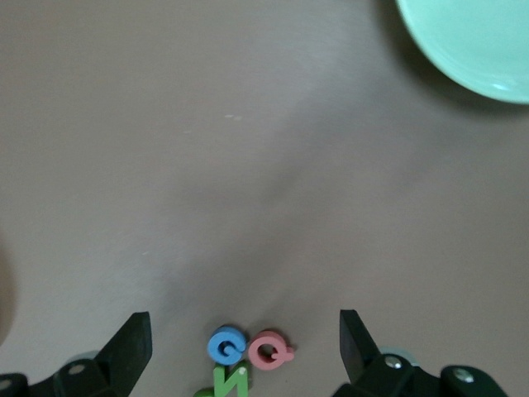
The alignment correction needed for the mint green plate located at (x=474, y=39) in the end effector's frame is 6.3 in to the right and 6.5 in up.
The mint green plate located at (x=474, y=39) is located 9.7 in from the end effector's fingertips.
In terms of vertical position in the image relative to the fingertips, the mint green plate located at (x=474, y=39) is further up.
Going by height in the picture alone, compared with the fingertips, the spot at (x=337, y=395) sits lower.
